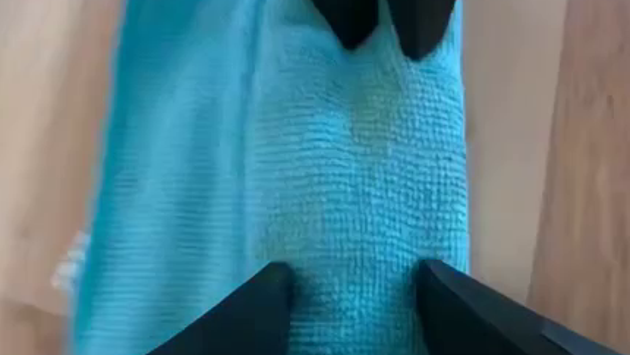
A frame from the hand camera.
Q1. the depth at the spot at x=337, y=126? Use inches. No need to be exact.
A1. 4in

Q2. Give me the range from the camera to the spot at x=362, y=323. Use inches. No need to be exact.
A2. 4in

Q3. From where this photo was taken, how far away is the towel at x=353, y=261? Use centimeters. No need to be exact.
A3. 10cm

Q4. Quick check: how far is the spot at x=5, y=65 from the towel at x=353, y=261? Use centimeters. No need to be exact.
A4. 18cm

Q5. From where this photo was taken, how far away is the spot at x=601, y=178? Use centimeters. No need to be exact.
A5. 11cm

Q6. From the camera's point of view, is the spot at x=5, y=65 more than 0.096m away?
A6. yes

